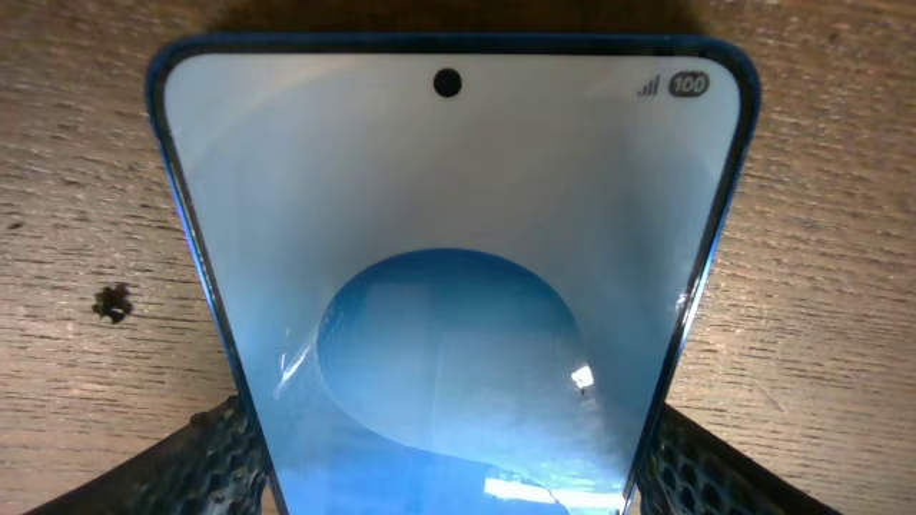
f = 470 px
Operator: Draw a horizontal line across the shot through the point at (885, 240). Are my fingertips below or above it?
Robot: Below
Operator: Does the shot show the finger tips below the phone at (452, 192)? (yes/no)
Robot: Yes
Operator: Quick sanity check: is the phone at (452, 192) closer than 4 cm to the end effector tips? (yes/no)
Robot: No
